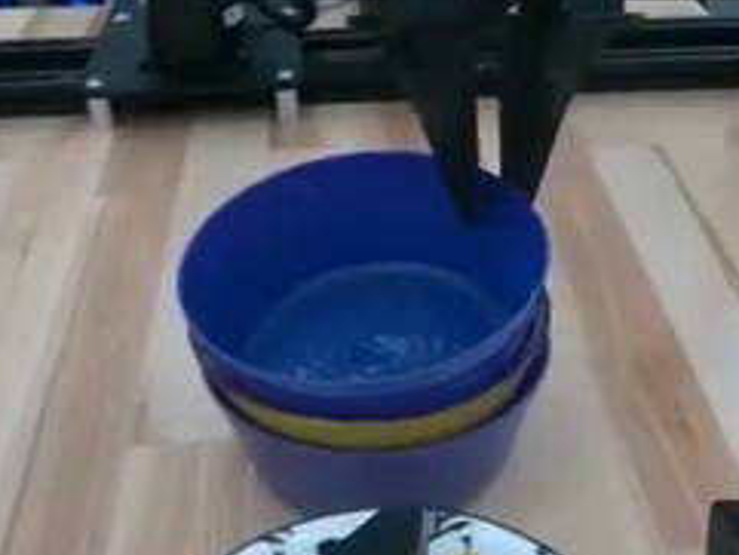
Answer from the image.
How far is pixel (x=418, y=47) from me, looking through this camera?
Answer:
Pixel (x=418, y=47) has a depth from the camera of 32.0 cm.
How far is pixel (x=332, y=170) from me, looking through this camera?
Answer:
Pixel (x=332, y=170) has a depth from the camera of 36.0 cm.
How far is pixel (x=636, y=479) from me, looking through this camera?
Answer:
Pixel (x=636, y=479) has a depth from the camera of 34.3 cm.
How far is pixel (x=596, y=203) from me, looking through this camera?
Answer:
Pixel (x=596, y=203) has a depth from the camera of 51.0 cm.
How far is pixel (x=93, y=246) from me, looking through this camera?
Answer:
Pixel (x=93, y=246) has a depth from the camera of 49.5 cm.
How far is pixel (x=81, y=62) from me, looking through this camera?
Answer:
Pixel (x=81, y=62) has a depth from the camera of 65.4 cm.
